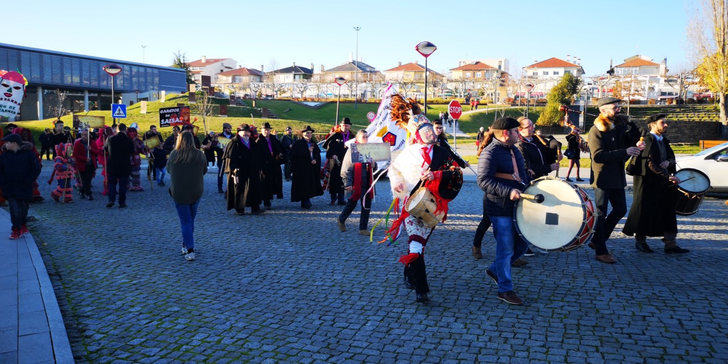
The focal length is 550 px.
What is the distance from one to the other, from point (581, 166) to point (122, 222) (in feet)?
55.6

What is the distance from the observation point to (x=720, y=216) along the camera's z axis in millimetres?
10289

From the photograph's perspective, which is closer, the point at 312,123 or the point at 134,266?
the point at 134,266

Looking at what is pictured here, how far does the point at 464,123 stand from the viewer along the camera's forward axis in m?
52.6

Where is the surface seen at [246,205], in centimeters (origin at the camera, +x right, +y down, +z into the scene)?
(-235, 46, 1105)

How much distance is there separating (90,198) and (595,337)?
40.6ft

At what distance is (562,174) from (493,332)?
1480 centimetres

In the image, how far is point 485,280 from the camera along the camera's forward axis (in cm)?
620

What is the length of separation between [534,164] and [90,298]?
5.43m

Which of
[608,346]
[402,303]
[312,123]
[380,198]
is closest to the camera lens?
[608,346]

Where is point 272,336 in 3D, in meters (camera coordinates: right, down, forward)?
(-0.78, 1.31, 4.66)

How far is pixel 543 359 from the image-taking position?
13.4 ft

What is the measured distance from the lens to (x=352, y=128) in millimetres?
43312

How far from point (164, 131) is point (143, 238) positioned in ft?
99.6

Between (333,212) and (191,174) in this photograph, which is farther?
(333,212)

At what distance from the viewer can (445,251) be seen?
25.1ft

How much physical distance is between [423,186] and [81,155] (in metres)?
10.7

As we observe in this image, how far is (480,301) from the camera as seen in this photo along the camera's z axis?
546cm

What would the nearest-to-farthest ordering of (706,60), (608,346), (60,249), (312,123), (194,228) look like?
(608,346) < (60,249) < (194,228) < (706,60) < (312,123)

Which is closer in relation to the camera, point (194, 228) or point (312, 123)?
point (194, 228)

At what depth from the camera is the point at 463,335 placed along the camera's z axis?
4578 millimetres

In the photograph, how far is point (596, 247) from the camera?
690 cm

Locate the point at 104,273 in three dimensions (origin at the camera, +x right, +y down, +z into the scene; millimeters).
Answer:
(-3137, 1110, 6660)
